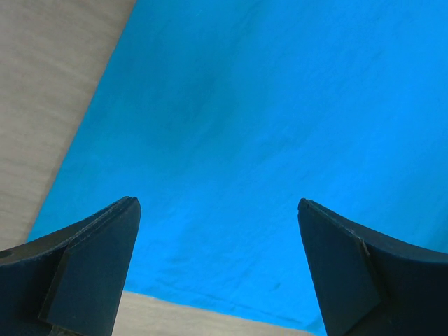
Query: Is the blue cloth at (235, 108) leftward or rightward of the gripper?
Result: Right
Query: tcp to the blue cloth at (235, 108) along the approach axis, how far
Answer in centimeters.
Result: 9.8 cm
